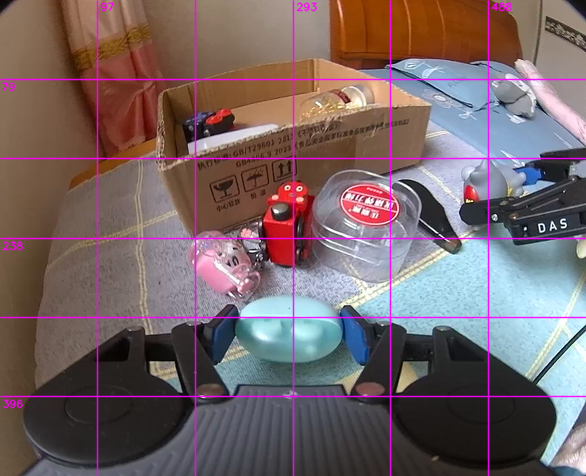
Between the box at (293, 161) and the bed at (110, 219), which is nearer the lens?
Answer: box
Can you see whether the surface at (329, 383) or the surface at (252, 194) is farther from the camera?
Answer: surface at (252, 194)
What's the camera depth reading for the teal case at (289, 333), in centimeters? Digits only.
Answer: 12.8
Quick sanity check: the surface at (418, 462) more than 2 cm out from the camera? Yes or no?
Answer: Yes.
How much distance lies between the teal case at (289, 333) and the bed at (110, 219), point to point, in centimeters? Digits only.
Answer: 23.4
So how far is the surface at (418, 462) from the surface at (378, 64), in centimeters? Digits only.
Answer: 123.3
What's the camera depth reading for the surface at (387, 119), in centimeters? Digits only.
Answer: 20.9
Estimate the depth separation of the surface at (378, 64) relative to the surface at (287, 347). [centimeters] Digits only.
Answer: 78.3
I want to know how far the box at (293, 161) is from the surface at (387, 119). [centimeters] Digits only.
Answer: 9.4
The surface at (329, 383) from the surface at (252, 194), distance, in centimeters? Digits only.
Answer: 14.5
